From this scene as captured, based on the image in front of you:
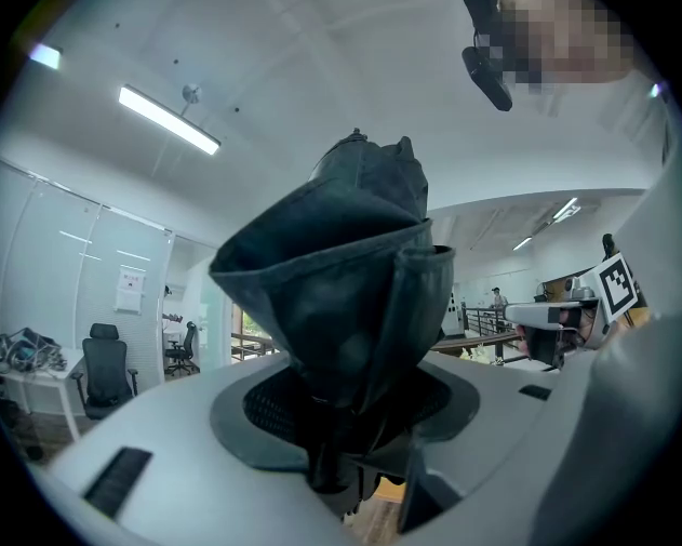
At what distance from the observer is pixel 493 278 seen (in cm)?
550.2

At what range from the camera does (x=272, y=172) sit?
237.6 cm

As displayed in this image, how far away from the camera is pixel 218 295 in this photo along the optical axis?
7.358 feet

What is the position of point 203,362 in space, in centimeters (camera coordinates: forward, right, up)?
(217.1, -240.7, -158.4)

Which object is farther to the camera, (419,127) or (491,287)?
(491,287)

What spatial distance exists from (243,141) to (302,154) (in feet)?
2.93

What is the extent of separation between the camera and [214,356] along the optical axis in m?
2.05

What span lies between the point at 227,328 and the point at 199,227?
5.185 feet

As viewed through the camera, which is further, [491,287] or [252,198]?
[491,287]

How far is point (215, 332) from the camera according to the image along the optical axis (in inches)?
83.67

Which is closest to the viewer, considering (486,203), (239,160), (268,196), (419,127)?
(486,203)

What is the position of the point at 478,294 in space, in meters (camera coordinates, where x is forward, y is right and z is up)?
(5.726, 5.846, -0.947)

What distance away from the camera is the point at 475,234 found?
493.9 centimetres

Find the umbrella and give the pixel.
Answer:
(350, 311)

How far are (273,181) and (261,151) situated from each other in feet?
1.94

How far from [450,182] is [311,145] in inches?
77.64

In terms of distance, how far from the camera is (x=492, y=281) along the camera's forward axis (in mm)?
5504

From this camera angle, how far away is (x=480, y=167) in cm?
125.2
